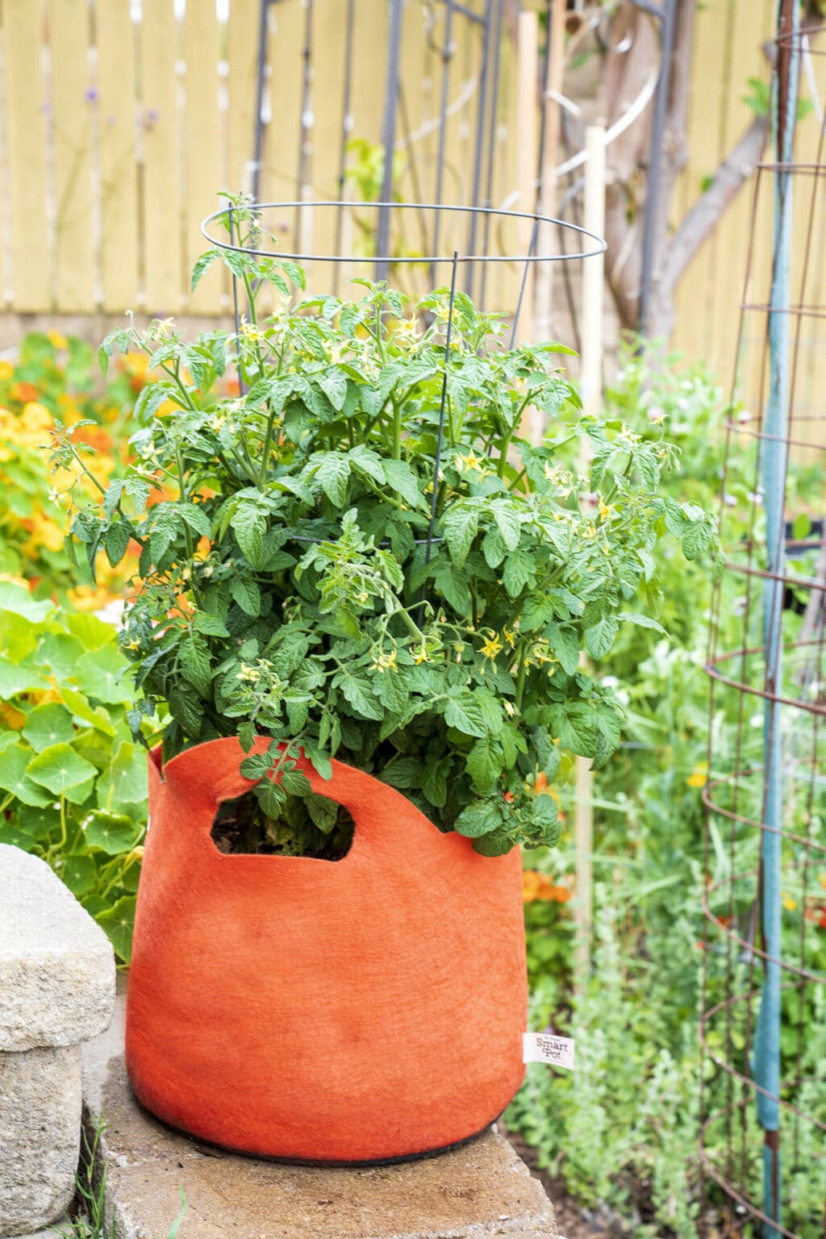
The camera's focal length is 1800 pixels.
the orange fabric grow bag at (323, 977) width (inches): 12
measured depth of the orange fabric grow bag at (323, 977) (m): 1.34
